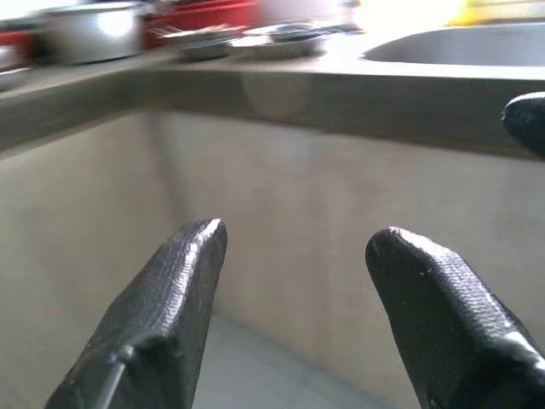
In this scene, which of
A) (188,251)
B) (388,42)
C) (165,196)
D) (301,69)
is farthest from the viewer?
(165,196)

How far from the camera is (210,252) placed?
8.5 cm

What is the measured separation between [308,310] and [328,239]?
0.25 metres

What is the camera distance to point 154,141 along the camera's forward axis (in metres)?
0.81

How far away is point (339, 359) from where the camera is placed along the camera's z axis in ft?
2.86

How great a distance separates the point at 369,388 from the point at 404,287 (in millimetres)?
918

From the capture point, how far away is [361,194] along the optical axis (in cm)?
57.5

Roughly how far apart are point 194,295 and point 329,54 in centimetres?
58.7

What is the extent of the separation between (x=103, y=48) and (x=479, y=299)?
1.01 m

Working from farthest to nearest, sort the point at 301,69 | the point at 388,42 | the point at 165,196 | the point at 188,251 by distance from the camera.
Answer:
the point at 165,196, the point at 388,42, the point at 301,69, the point at 188,251

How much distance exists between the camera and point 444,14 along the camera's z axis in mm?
796

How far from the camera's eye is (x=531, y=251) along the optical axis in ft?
1.52

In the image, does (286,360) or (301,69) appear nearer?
(301,69)

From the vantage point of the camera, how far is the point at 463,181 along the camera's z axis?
468mm

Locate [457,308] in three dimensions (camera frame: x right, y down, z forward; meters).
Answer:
(0.033, 0.019, 0.063)

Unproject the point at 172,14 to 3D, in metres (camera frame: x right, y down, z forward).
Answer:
(-0.280, -0.514, 0.933)

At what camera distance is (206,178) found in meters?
0.82

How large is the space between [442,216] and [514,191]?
0.329 feet

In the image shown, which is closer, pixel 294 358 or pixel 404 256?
pixel 404 256

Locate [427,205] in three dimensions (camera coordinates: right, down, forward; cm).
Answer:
(22.8, 0.3, 51.6)

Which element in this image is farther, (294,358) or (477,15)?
(294,358)

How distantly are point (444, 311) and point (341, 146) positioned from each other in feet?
1.65

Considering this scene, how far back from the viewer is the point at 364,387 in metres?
0.86
